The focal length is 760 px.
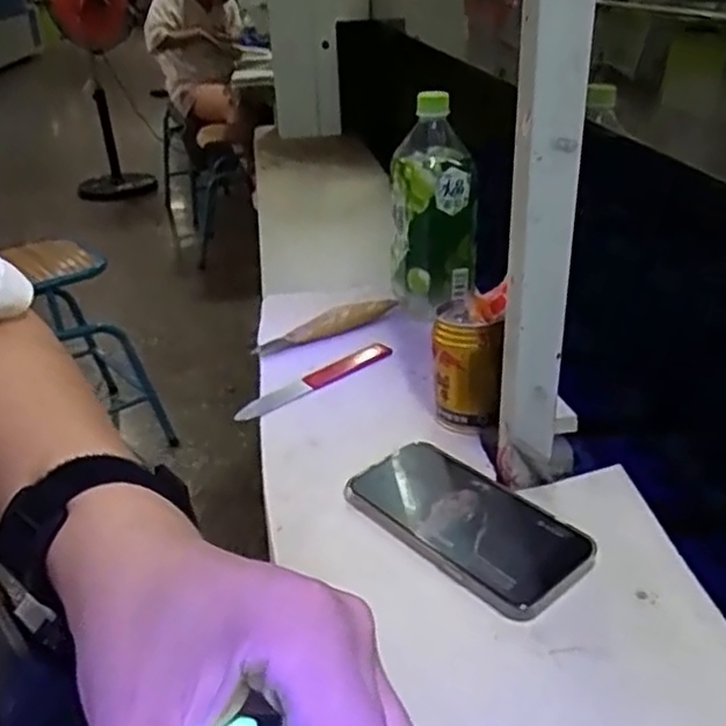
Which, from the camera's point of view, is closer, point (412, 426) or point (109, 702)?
point (109, 702)

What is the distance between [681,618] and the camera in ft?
1.417

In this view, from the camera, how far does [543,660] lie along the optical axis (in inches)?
16.32

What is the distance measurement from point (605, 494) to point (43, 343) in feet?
1.200

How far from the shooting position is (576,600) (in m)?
0.445

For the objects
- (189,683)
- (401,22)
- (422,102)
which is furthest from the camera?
(401,22)

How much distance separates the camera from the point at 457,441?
0.584 metres

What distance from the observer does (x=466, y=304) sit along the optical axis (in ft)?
1.928

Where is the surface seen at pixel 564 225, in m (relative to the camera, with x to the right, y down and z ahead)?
(0.118, -0.080, 0.442)

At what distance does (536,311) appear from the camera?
0.469 m

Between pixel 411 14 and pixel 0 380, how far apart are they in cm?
127.5

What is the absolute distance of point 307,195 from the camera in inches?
51.93

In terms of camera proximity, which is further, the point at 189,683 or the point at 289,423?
the point at 289,423

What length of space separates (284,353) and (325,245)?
46.3 cm

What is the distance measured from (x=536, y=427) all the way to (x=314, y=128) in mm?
1336

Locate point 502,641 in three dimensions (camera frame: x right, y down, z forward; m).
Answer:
(0.079, 0.158, 0.428)

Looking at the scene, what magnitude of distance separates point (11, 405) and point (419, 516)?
0.271 m

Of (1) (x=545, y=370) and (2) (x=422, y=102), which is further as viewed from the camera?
(2) (x=422, y=102)

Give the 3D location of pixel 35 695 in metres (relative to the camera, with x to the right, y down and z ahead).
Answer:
(-0.121, 0.122, 0.278)

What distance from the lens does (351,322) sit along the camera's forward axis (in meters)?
0.757

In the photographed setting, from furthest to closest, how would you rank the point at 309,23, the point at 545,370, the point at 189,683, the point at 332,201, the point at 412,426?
the point at 309,23 → the point at 332,201 → the point at 412,426 → the point at 545,370 → the point at 189,683

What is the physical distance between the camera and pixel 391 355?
71.7 centimetres

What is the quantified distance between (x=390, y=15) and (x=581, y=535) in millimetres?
1256
